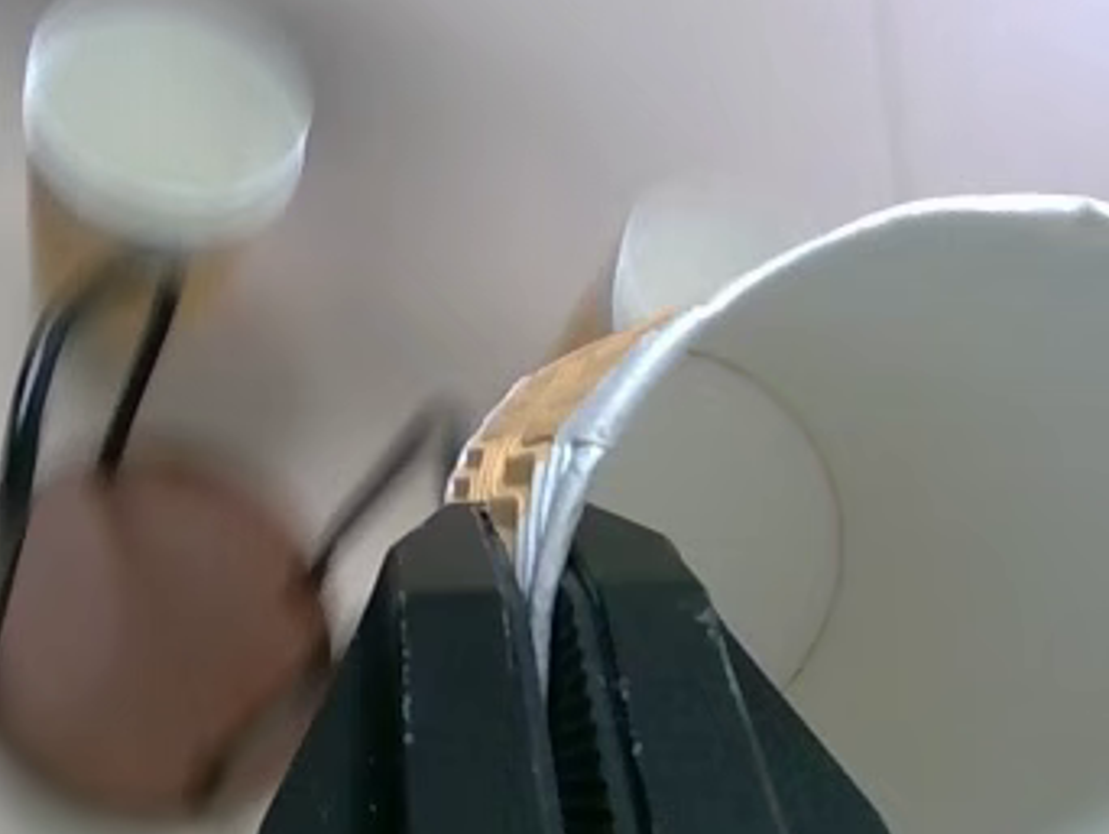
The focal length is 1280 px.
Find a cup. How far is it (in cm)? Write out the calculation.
Pixel: (163, 92)
Endpoints: (27, 139), (306, 139)
Span in the image = 306 - 27 = 279 px
True span ≈ 7.2 cm
Depth = focal length · true span / span in the image = 1280 · 7.2 / 279 = 33.0 cm
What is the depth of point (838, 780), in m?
0.066
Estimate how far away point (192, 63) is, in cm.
34.5
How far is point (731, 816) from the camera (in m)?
0.063
